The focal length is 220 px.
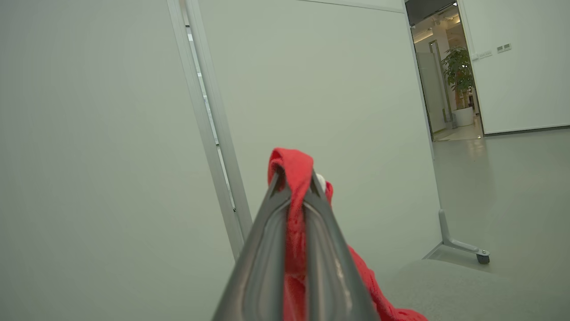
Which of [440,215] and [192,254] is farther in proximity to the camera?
[440,215]

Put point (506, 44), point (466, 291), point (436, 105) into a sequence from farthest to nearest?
point (436, 105)
point (506, 44)
point (466, 291)

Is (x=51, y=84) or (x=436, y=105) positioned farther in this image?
(x=436, y=105)

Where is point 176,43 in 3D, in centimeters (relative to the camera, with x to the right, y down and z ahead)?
(-26.9, -27.2, 53.1)

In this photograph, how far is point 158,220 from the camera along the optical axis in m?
0.507

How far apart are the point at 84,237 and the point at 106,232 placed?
1.52 inches

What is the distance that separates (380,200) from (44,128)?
102.5 cm

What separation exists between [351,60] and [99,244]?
952mm

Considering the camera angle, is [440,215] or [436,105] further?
[436,105]

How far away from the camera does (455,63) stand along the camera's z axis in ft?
11.558

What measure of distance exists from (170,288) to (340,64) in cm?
87.6

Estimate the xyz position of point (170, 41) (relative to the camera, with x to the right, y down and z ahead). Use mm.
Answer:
(-278, -271, 521)

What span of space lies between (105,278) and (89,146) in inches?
11.18

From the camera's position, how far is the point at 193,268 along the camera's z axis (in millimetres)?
539

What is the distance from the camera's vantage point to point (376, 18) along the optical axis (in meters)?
0.935

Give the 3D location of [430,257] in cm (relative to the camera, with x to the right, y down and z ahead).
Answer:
(70.1, 50.3, 102.3)

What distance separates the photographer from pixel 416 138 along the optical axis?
3.396 feet

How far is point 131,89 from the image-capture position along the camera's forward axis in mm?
475

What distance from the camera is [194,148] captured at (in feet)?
1.819

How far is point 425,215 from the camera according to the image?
3.397ft

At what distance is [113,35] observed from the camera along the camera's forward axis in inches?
18.05

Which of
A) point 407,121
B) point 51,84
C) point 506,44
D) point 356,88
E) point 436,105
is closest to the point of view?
point 51,84

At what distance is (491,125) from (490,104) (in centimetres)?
30.7
